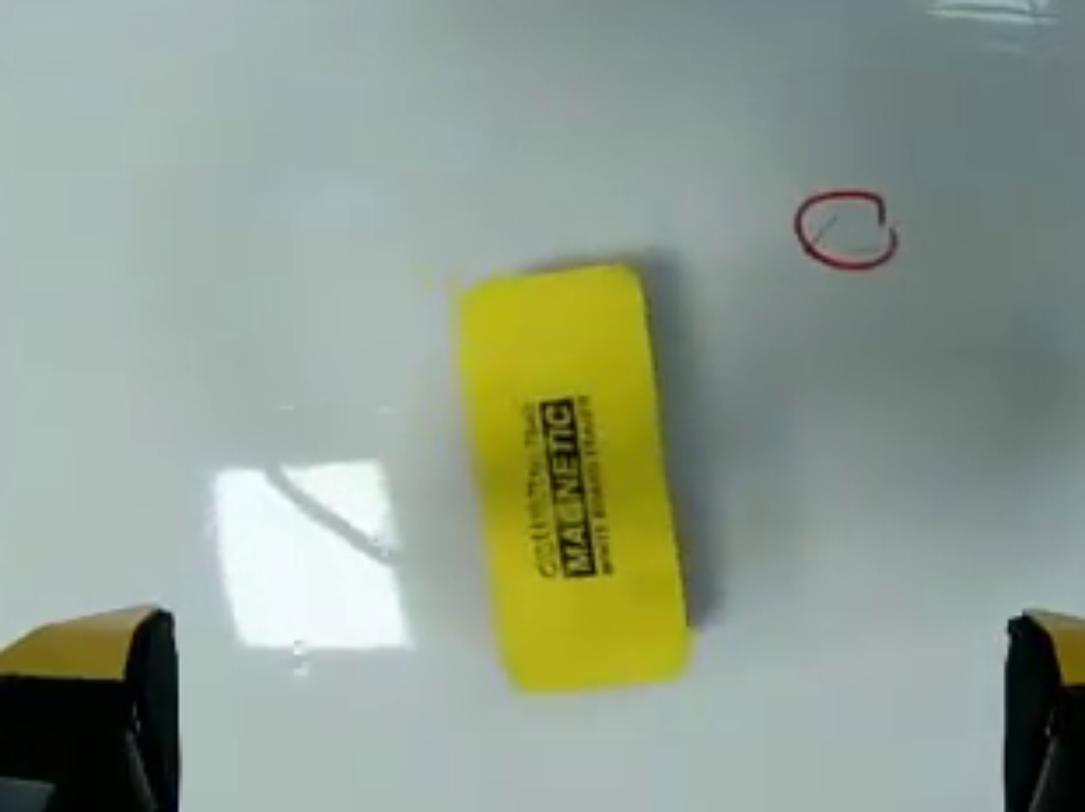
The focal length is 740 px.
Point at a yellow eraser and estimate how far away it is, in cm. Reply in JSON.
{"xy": [554, 344], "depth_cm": 18.0}
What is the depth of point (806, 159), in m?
0.216
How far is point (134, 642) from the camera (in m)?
0.077
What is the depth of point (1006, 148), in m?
0.216
